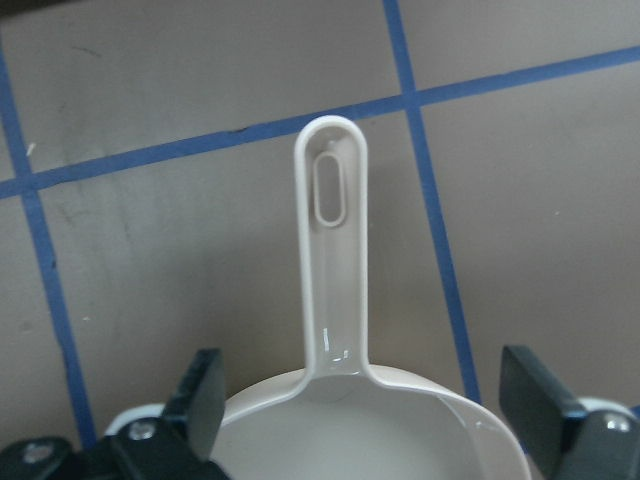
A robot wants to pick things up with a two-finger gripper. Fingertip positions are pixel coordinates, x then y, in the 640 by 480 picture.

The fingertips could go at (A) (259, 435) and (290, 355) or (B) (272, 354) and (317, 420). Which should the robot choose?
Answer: B

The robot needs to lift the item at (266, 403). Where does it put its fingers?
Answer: [[257, 356], [291, 433]]

